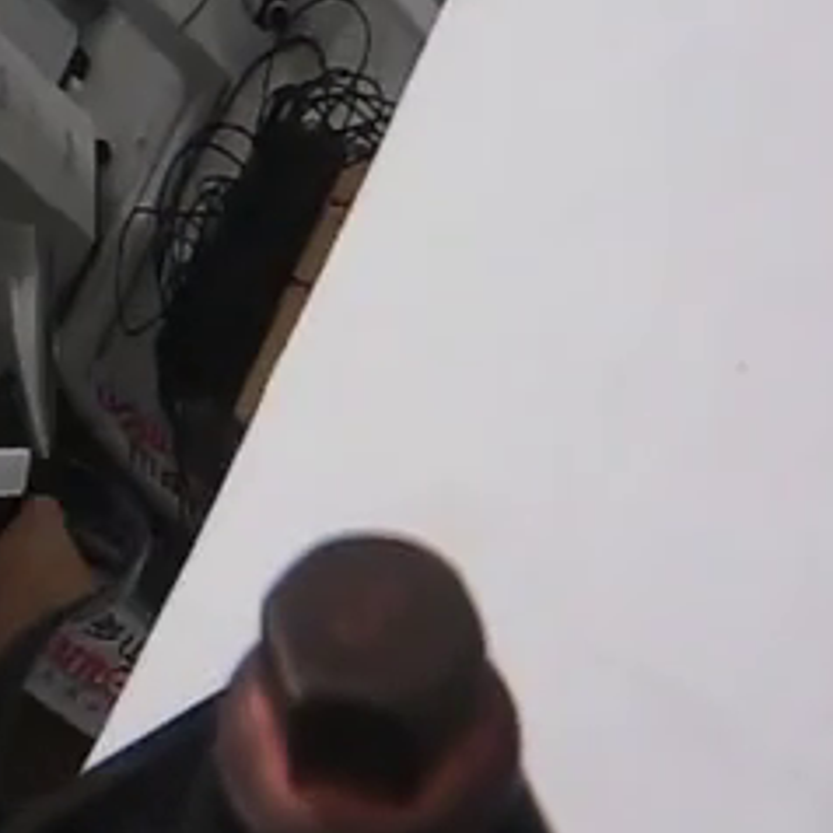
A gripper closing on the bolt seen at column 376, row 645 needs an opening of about 0.012 m.
